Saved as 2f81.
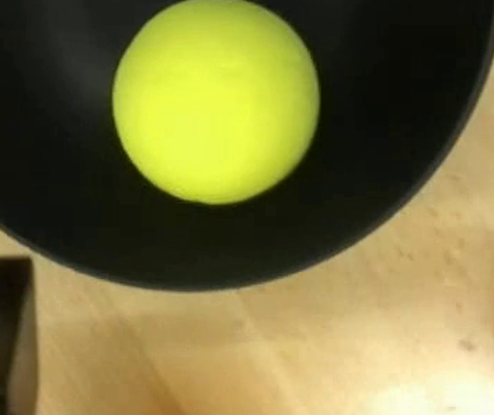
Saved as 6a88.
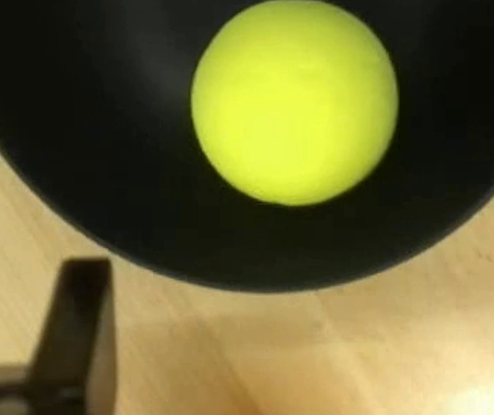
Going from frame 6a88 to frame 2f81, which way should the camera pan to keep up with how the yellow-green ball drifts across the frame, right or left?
left
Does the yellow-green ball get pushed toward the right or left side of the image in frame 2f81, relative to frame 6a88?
left
